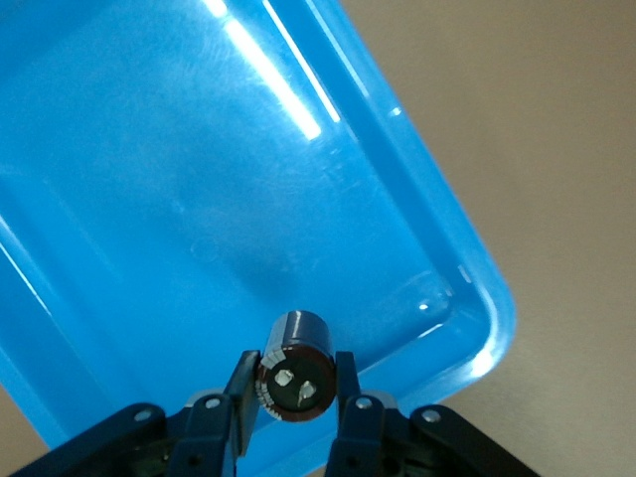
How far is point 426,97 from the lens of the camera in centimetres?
21.5

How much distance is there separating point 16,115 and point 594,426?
39.6cm

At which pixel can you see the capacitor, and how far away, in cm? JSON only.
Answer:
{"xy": [295, 367], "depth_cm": 13.9}

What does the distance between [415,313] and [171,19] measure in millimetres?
219

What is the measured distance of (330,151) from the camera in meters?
0.220

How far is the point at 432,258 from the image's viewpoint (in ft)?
0.727

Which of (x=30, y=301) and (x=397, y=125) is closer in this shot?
(x=397, y=125)

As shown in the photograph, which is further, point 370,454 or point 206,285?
point 206,285

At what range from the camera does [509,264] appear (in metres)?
0.226

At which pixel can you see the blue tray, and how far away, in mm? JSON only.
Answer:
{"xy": [130, 190], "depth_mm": 227}

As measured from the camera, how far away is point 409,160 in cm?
18.8

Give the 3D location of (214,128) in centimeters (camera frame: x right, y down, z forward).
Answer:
(-6.1, -6.5, 22.0)

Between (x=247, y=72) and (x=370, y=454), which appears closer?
(x=370, y=454)

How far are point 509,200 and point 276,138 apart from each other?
13.8 centimetres

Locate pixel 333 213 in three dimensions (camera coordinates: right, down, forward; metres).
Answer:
(0.007, -0.017, 0.225)

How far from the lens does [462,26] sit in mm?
209

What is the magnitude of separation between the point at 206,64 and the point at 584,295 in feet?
0.847

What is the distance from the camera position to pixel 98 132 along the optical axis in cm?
22.2

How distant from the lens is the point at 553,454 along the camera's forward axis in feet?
0.794
